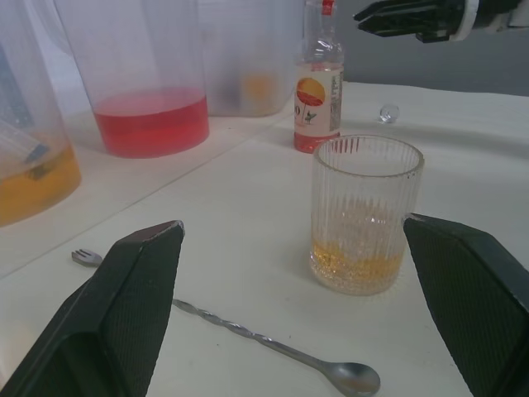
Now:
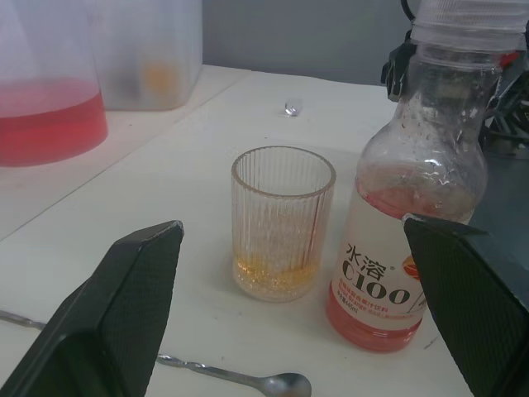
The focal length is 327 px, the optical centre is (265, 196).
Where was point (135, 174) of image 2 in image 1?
[229, 169]
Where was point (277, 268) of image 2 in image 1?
[354, 256]
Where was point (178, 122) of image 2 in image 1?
[272, 127]
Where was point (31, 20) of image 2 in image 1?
[157, 35]
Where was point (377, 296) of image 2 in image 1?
hidden
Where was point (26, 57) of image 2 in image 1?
[150, 66]
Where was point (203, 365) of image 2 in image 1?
[270, 339]
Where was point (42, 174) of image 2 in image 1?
[153, 166]
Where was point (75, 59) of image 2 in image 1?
[187, 67]
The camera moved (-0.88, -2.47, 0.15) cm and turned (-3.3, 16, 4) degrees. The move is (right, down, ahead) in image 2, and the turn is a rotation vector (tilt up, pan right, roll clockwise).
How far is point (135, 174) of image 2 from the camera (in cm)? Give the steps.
In image 1: (229, 169)
Lens distortion: small
Corrected for the turn = (229, 169) rotated by (3.3, -16, -4) degrees = (128, 153)
Disparity in y = 153 - 174 = -21 px
Pixels from centre = 153 - 196 = -43 px
Depth = (focal length × move down - pixels from centre × move ahead) / disparity = (327 × (-2.47) - (-43) × 0.15) / (-21) = (-807.69 - (-6.45)) / (-21) = -801.24 / (-21) = 38.2 cm
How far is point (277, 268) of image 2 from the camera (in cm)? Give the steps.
In image 1: (354, 256)
Lens distortion: small
Corrected for the turn = (354, 256) rotated by (3.3, -16, -4) degrees = (263, 232)
Disparity in y = 232 - 268 = -36 px
Pixels from centre = 232 - 196 = 36 px
Depth = (focal length × move down - pixels from centre × move ahead) / disparity = (327 × (-2.47) - 36 × 0.15) / (-36) = (-807.69 - 5.4) / (-36) = -813.09 / (-36) = 22.6 cm
